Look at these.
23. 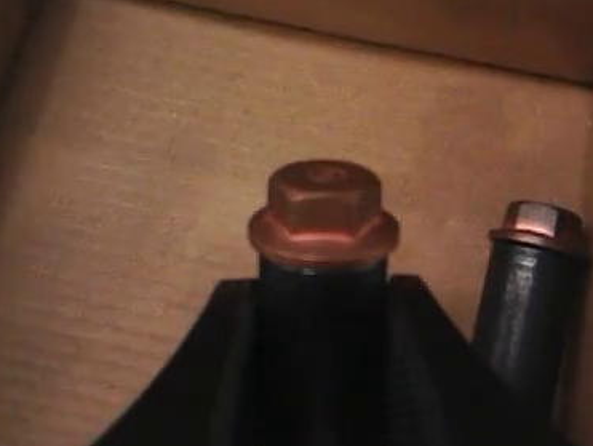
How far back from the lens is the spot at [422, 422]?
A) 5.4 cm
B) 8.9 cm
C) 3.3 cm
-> B
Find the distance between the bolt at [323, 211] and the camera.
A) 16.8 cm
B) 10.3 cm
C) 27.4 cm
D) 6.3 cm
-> B
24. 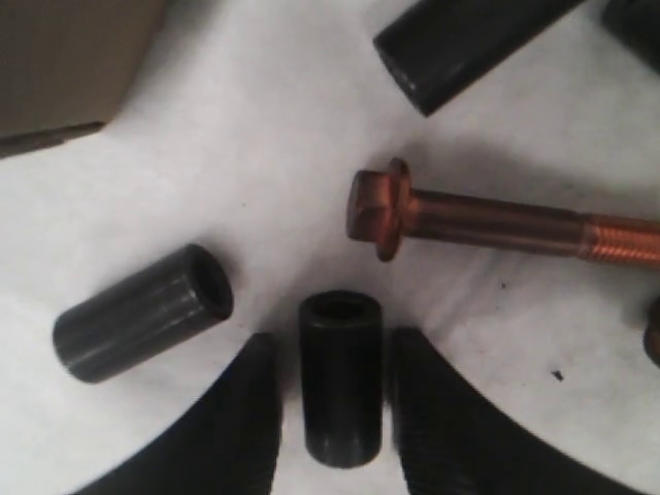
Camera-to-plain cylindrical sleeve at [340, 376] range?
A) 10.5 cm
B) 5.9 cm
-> A
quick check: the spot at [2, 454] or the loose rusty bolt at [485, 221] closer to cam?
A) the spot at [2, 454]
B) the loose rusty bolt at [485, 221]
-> B
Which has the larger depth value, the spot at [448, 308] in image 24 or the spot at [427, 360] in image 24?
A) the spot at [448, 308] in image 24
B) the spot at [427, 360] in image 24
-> A
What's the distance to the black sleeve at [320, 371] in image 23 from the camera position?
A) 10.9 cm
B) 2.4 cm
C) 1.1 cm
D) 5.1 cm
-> A
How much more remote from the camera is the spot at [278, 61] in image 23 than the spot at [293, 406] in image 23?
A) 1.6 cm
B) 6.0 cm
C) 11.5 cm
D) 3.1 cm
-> C
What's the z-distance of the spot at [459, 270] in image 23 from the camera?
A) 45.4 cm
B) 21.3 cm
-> B
